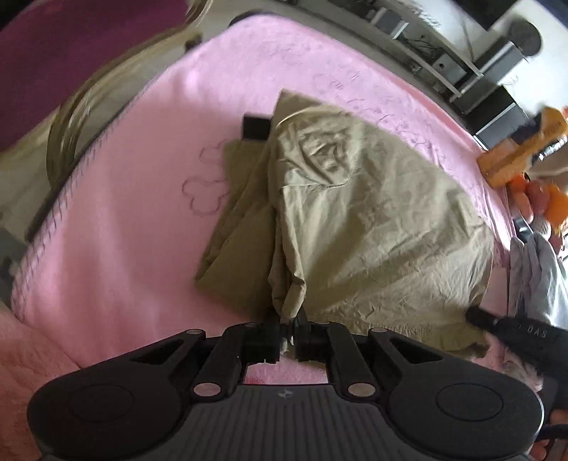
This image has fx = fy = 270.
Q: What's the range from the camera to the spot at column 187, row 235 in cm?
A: 16.5 cm
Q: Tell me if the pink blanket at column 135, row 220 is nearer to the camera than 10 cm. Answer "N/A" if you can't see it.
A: no
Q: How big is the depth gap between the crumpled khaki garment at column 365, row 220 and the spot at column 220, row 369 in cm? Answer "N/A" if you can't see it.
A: 10.1 cm
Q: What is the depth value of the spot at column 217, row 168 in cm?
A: 19.3 cm
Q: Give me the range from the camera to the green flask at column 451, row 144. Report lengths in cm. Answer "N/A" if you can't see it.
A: N/A
